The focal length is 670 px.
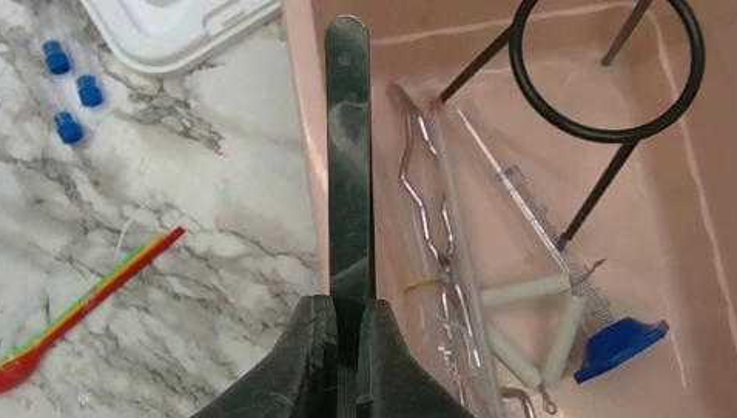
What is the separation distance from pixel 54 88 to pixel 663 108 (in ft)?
1.196

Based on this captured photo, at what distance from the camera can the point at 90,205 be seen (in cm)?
40.2

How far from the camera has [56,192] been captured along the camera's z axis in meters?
0.404

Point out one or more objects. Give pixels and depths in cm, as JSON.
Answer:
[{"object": "flat metal strip", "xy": [346, 162], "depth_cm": 13.9}]

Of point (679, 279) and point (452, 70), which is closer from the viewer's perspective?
point (679, 279)

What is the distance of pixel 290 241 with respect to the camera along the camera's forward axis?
1.297 feet

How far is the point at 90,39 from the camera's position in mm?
423

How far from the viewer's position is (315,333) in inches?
4.57

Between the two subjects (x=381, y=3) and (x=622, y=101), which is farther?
(x=622, y=101)

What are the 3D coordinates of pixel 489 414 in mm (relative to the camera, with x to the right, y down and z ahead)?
(65, 110, 356)

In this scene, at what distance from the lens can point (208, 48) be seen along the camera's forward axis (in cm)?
41.1

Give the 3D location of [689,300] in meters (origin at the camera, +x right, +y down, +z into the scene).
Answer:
(0.179, 0.051, 0.368)

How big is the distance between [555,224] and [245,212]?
182mm

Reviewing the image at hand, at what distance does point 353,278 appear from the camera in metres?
0.142

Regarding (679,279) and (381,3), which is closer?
(381,3)

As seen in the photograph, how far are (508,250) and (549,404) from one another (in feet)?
0.291

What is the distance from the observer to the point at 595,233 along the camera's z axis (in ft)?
1.268

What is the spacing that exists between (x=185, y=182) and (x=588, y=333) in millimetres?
248
